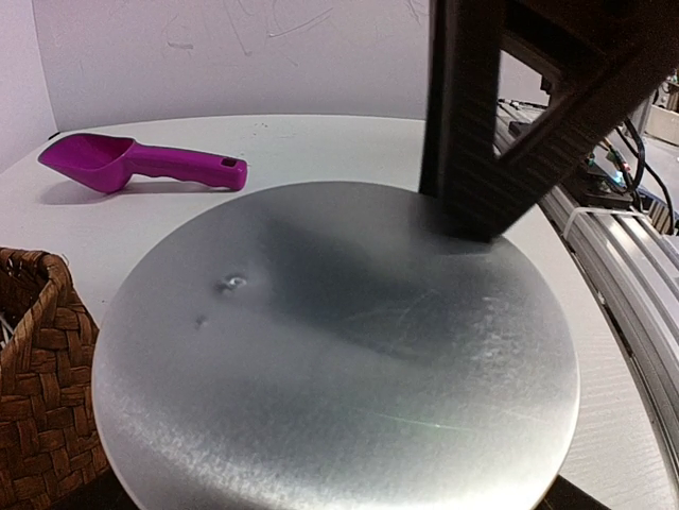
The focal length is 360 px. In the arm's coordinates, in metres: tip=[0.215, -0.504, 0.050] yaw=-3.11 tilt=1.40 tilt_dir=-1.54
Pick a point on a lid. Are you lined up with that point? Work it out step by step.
Lid: at (350, 362)
Where the gripper would land if lowered vertically: (328, 435)
Offset right in the picture ≈ 0.004 m
Offset up in the picture ≈ -0.016 m, ignoring height (the point only appears above the landing spot because of the viewpoint)
Picture right, in the arm's axes = (cos(yaw), sin(yaw)) = (cos(-3.11), sin(-3.11)) = (-1.000, -0.032)
Picture up, in the arm's axes = (-sin(yaw), cos(yaw)) = (0.032, -1.000)
Move = offset right × picture right + offset up × picture up = 0.004 × (-1.000, -0.032) + (-0.016) × (0.032, -1.000) = (-0.005, 0.016) m
New position = tip + move = (0.215, -0.504) + (-0.005, 0.016) = (0.210, -0.488) m
Length of the move = √((-0.005)² + 0.016²) = 0.017 m
Lined up (within 0.02 m)? 0.017 < 0.02, so yes
